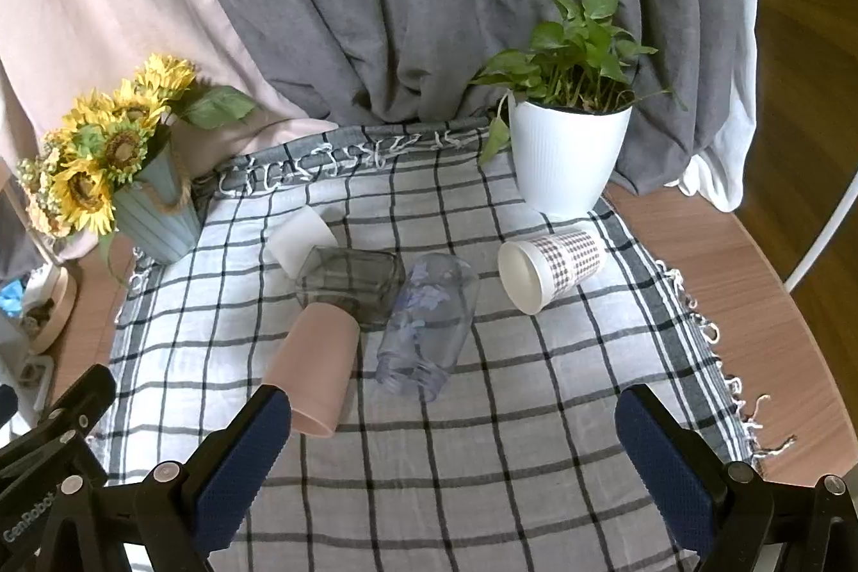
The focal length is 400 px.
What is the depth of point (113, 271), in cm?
47.7
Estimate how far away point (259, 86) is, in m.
0.51
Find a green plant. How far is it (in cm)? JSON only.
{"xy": [565, 46], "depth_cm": 31.2}
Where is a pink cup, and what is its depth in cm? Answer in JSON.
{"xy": [312, 364], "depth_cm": 30.4}
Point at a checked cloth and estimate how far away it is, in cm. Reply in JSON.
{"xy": [486, 515], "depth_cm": 27.3}
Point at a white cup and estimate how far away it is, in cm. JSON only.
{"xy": [547, 266], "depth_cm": 34.9}
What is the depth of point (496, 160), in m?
0.55
